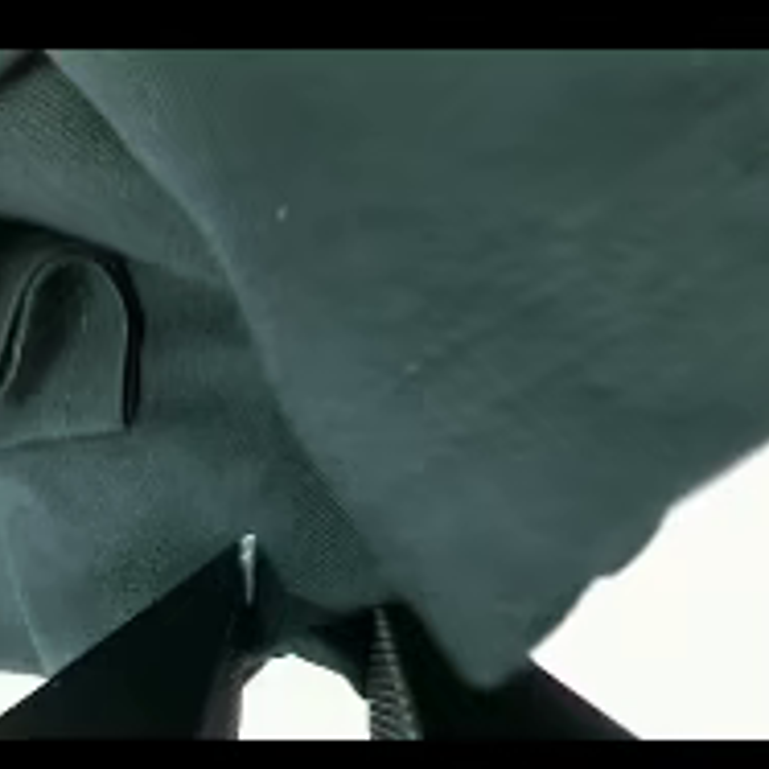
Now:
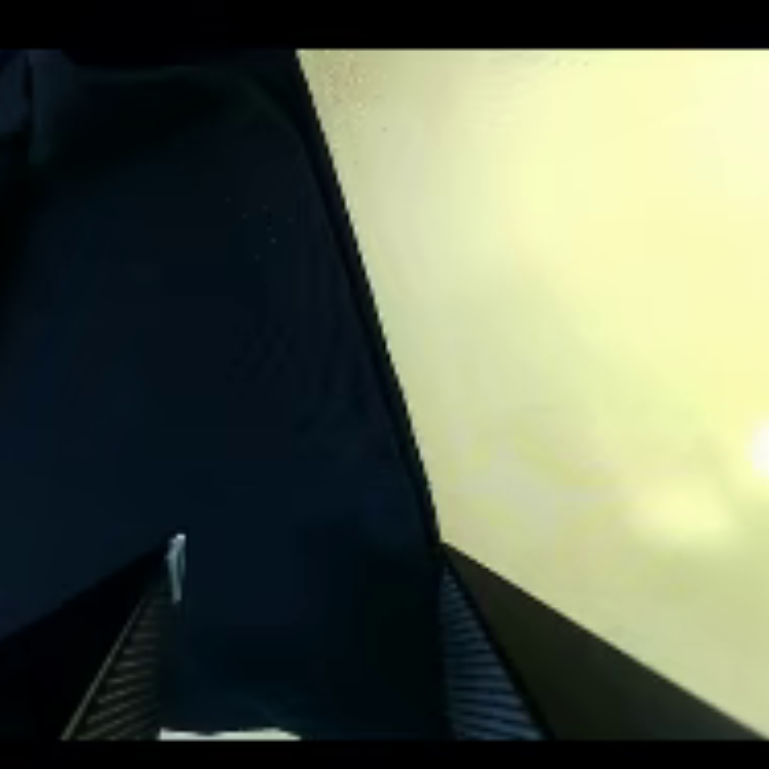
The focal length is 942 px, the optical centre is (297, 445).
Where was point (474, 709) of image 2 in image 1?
on the gripper
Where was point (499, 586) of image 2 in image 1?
on the gripper
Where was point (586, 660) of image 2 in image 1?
on the gripper
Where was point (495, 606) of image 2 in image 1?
on the gripper
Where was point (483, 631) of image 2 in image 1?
on the gripper
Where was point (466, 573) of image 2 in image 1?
on the gripper
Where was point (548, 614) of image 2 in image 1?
on the gripper
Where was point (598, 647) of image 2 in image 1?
on the gripper
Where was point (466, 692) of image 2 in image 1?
on the gripper
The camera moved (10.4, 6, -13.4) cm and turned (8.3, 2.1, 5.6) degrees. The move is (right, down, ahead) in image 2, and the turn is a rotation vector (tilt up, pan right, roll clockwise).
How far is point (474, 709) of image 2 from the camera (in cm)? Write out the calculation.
Match in image 1: it moves with the camera, so can't triangulate
Depth ≈ 14.2 cm
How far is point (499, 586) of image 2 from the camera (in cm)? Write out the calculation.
Match in image 1: it moves with the camera, so can't triangulate
Depth ≈ 14.5 cm
